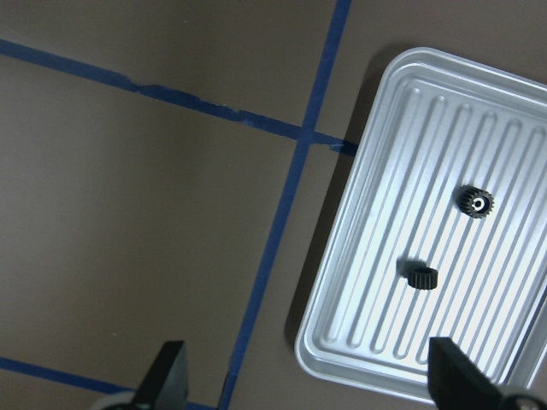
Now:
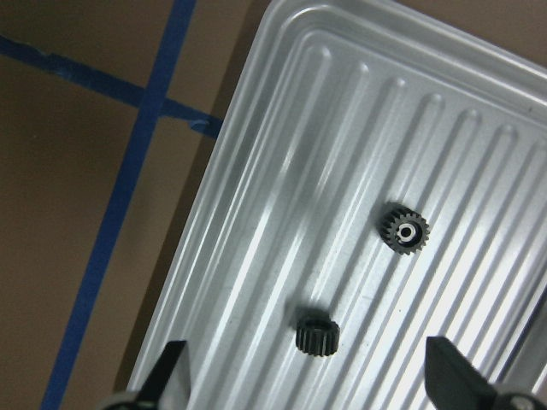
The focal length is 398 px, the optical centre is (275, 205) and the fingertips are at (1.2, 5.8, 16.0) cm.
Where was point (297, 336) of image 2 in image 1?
[409, 279]
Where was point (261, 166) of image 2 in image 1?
[378, 169]
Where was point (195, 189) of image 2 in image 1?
[336, 189]
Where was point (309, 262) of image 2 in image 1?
[413, 231]
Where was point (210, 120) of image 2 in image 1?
[344, 143]
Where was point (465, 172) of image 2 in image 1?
[513, 161]
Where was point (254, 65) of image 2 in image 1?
[376, 106]
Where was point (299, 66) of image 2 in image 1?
[401, 102]
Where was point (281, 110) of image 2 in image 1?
[390, 131]
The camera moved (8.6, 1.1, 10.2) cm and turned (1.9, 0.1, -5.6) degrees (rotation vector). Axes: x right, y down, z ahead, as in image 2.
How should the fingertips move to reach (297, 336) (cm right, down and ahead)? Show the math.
In image 1: (409, 279)
Lens distortion: small
Without the rotation = (409, 279) rotated by (-1.9, -0.1, 5.6) degrees = (401, 305)
Parallax in x = 401 - 297 = 104 px
Pixels from centre = 401 - 275 = 126 px
Depth = (focal length * move right - pixels from centre * move ahead) / parallax = (398 * 8.6 - 126 * 10.2) / 104 = (3422.8 - 1285.2) / 104 = 2137.6 / 104 = 20.6 cm
Right of the camera = (x - centre x) * depth / focal length = (297 - 275) * 20.6 / 398 = 1.1 cm
Down from the camera = (y - centre y) * depth / focal length = (336 - 205) * 20.6 / 398 = 6.8 cm
From the fingertips = (right, down, depth) - fingertips = (1.1, 6.8, 20.6) - (1.2, 5.8, 16.0) = (-0.1, 1.0, 4.6) cm
Between the fingers? no
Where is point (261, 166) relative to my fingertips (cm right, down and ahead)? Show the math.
In image 1: (378, 169)
Lens distortion: small
Without the rotation = (378, 169) rotated by (-1.9, -0.1, 5.6) degrees = (379, 192)
Parallax in x = 379 - 261 = 118 px
Pixels from centre = 379 - 275 = 104 px
Depth = (focal length * move right - pixels from centre * move ahead) / parallax = (398 * 8.6 - 104 * 10.2) / 118 = (3422.8 - 1060.8) / 118 = 2362 / 118 = 20.0 cm
Right of the camera = (x - centre x) * depth / focal length = (261 - 275) * 20.0 / 398 = -0.7 cm
Down from the camera = (y - centre y) * depth / focal length = (166 - 205) * 20.0 / 398 = -2.0 cm
From the fingertips = (right, down, depth) - fingertips = (-0.7, -2.0, 20.0) - (1.2, 5.8, 16.0) = (-1.9, -7.8, 4.0) cm
Between the fingers? no
